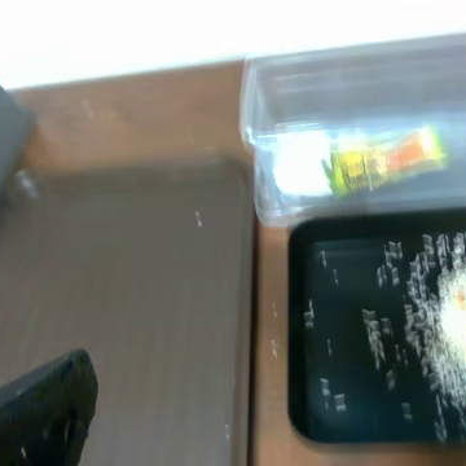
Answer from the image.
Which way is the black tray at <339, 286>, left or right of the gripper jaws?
right
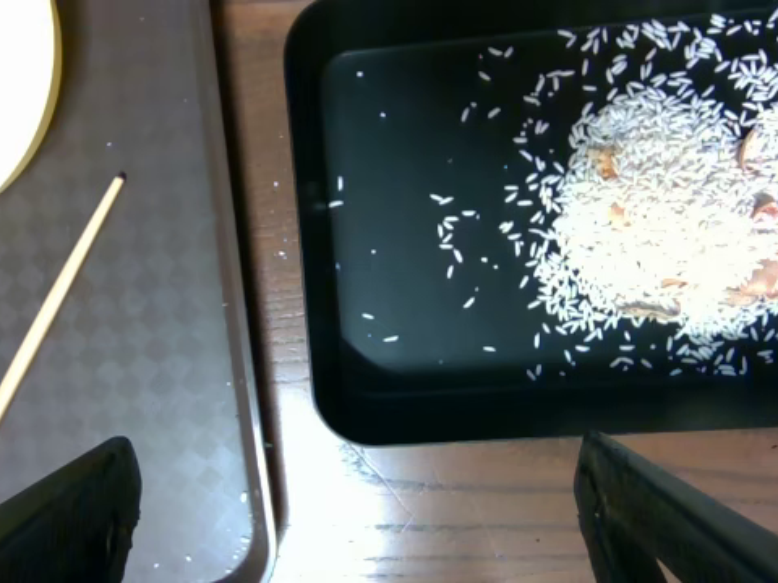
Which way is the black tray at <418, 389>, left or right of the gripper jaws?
right
